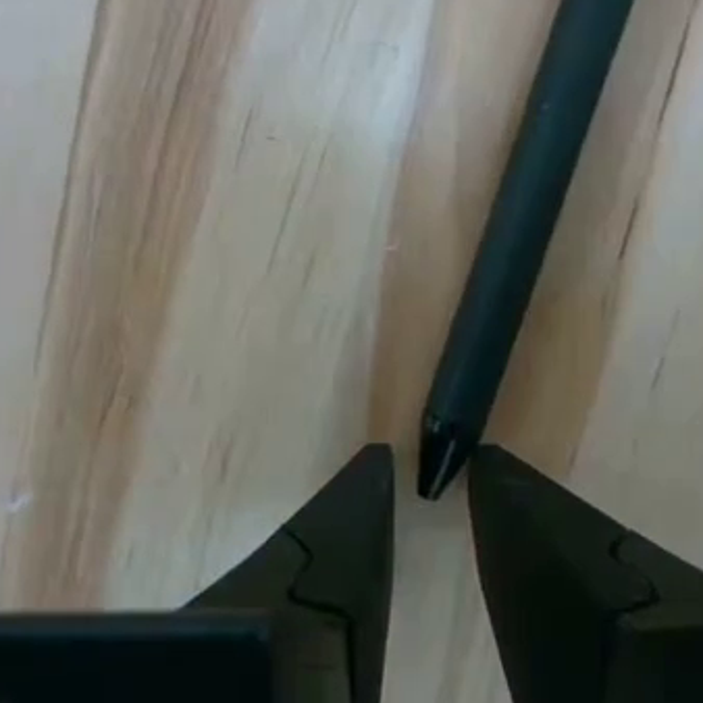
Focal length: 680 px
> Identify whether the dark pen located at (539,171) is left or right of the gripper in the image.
right
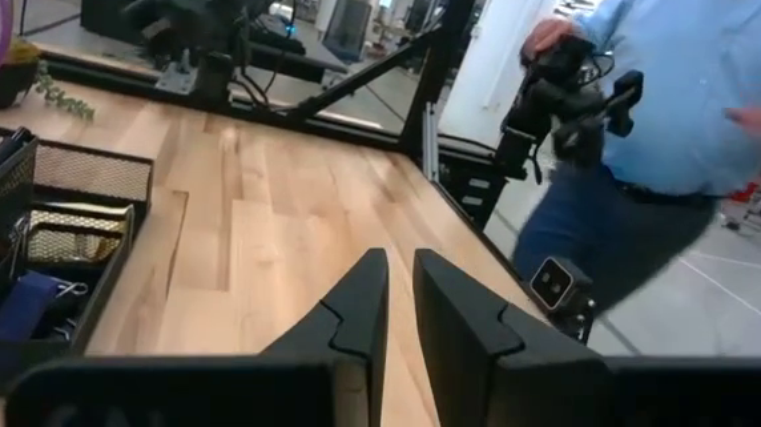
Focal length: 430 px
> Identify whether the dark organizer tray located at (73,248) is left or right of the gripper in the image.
left
